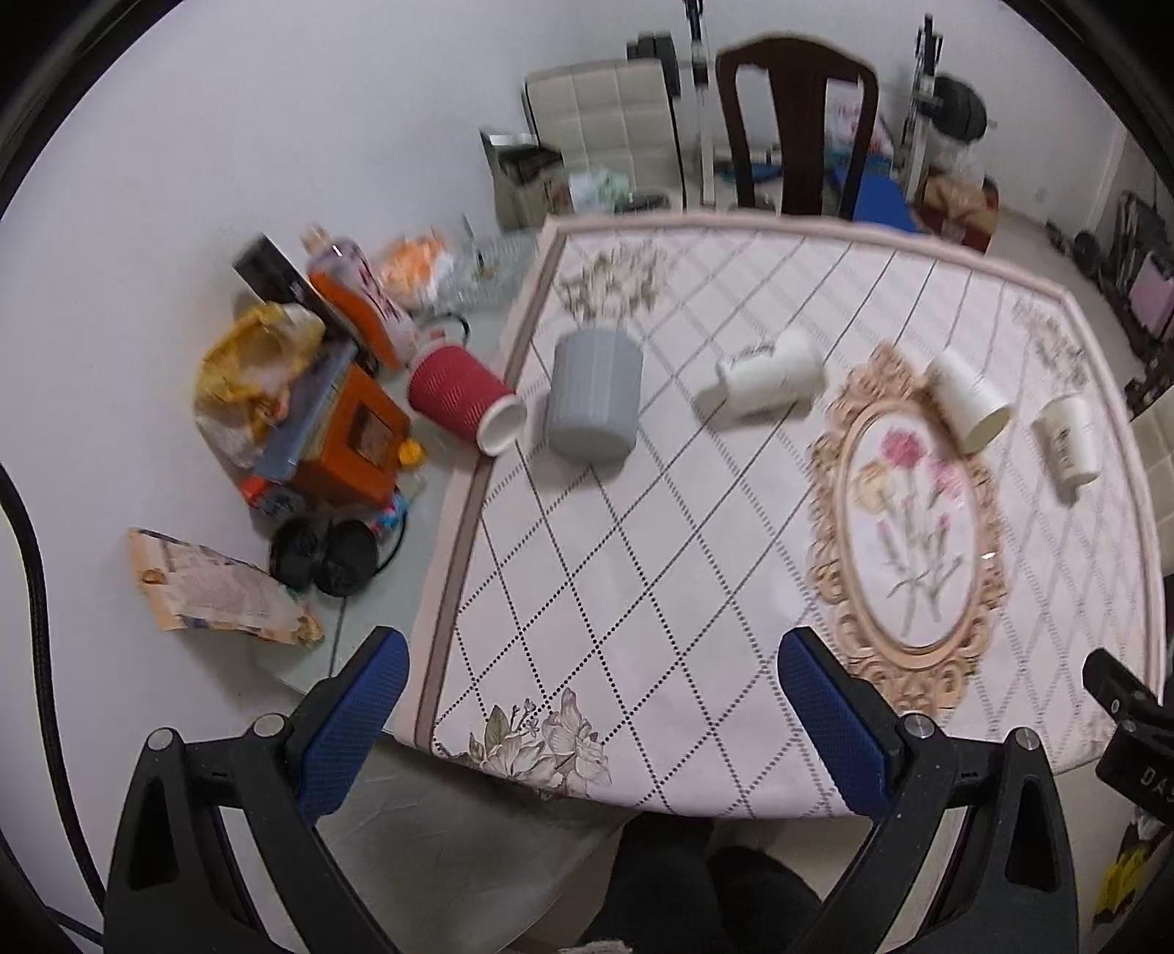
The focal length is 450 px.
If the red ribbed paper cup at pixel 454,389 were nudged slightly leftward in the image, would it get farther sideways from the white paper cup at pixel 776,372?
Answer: yes
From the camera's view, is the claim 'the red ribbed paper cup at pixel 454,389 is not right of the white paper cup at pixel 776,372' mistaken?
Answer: no
